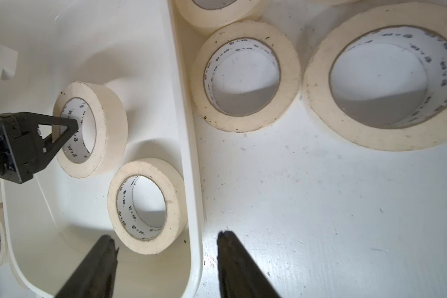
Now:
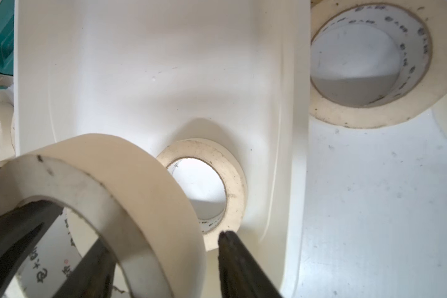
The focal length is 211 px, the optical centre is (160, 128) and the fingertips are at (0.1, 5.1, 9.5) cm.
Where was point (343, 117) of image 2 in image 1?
[234, 125]
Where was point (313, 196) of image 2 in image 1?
[238, 192]
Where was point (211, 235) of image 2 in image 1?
[157, 240]
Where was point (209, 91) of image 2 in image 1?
[147, 118]
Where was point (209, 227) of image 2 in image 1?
[156, 233]
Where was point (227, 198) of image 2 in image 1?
[166, 205]
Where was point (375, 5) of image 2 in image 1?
[240, 39]
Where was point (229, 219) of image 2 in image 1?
[170, 222]
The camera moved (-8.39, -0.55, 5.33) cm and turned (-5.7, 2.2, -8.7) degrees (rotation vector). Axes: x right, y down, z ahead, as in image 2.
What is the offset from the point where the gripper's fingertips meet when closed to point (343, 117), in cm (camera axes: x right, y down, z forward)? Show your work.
Same point in image 1: (234, 125)
Lens distortion: small
With the camera's turn undone = (234, 125) rotated by (5.7, -2.2, 8.7) degrees = (226, 115)
Shift in x = 226 - 343 = -117 px
Pixels from centre = 226 - 160 = 66 px
Depth = (focal length * move right - pixels from centre * move ahead) / shift = (211 * (-8.39) - 66 * 5.33) / (-117) = (-1770.29 - 351.78) / (-117) = -2122.07 / (-117) = 18.1 cm
Right of the camera ~ 15.8 cm
Down from the camera ~ -0.8 cm
From the fingertips = (right, down, depth) - fingertips = (15.8, -0.8, 18.1) - (0.1, 5.1, 9.5) = (15.7, -5.9, 8.6) cm
Between the fingers? no
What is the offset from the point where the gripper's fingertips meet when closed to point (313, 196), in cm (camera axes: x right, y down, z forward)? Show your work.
Same point in image 1: (238, 192)
Lens distortion: small
With the camera's turn undone = (238, 192) rotated by (5.7, -2.2, 8.7) degrees = (218, 179)
Shift in x = 218 - 313 = -95 px
Pixels from centre = 218 - 160 = 58 px
Depth = (focal length * move right - pixels from centre * move ahead) / shift = (211 * (-8.39) - 58 * 5.33) / (-95) = (-1770.29 - 309.14) / (-95) = -2079.43 / (-95) = 21.9 cm
Right of the camera ~ 15.9 cm
Down from the camera ~ 6.7 cm
From the fingertips = (right, down, depth) - fingertips = (15.9, 6.7, 21.9) - (0.1, 5.1, 9.5) = (15.8, 1.6, 12.4) cm
Between the fingers? no
